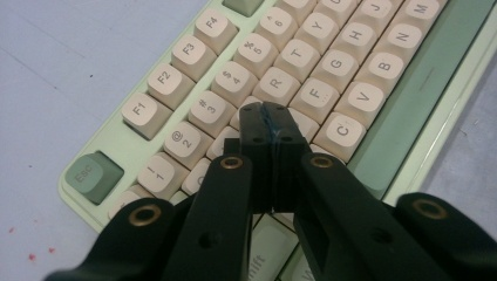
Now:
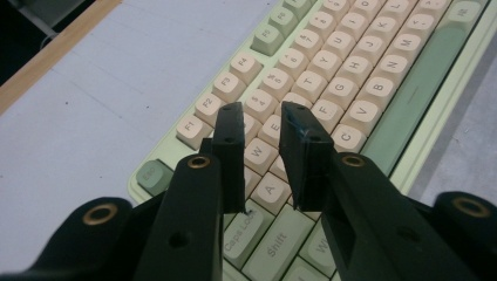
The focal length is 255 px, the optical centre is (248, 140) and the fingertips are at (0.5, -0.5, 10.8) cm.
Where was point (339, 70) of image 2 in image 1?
[335, 41]
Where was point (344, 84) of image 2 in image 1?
[341, 60]
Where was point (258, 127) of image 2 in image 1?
[231, 112]
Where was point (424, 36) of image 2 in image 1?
[442, 2]
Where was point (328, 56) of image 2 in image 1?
[323, 21]
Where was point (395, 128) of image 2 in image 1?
[403, 120]
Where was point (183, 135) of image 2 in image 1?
[131, 121]
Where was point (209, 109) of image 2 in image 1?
[165, 86]
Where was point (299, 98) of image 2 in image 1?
[285, 76]
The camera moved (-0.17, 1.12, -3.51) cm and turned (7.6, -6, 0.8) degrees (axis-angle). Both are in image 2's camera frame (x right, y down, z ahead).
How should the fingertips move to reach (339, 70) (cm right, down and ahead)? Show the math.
Same point in image 1: (335, 41)
Lens distortion: small
Corrected for the turn = (335, 41) rotated by (-7.6, 6, -0.8) degrees = (360, 74)
Shift in x = 360 - 339 = 21 px
Pixels from centre = 360 - 248 = 112 px
Depth = (focal length * move right - pixels from centre * move ahead) / shift = (255 * (-0.17) - 112 * (-3.51)) / 21 = (-43.35 - (-393.12)) / 21 = 349.77 / 21 = 16.7 cm
Right of the camera = (x - centre x) * depth / focal length = (339 - 248) * 16.7 / 255 = 6.0 cm
Down from the camera = (y - centre y) * depth / focal length = (70 - 140) * 16.7 / 255 = -4.6 cm
Offset = (right, down, depth) - fingertips = (6.0, -4.6, 16.7) - (0.5, -0.5, 10.8) = (5.5, -4.1, 5.9) cm
Between the fingers? no
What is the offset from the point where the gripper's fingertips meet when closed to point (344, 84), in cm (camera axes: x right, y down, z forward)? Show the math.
Same point in image 1: (341, 60)
Lens distortion: small
Corrected for the turn = (341, 60) rotated by (-7.6, 6, -0.8) degrees = (368, 92)
Shift in x = 368 - 344 = 24 px
Pixels from centre = 368 - 248 = 120 px
Depth = (focal length * move right - pixels from centre * move ahead) / shift = (255 * (-0.17) - 120 * (-3.51)) / 24 = (-43.35 - (-421.2)) / 24 = 377.85 / 24 = 15.7 cm
Right of the camera = (x - centre x) * depth / focal length = (344 - 248) * 15.7 / 255 = 5.9 cm
Down from the camera = (y - centre y) * depth / focal length = (84 - 140) * 15.7 / 255 = -3.4 cm
Offset = (right, down, depth) - fingertips = (5.9, -3.4, 15.7) - (0.5, -0.5, 10.8) = (5.4, -2.9, 4.9) cm
Between the fingers? no
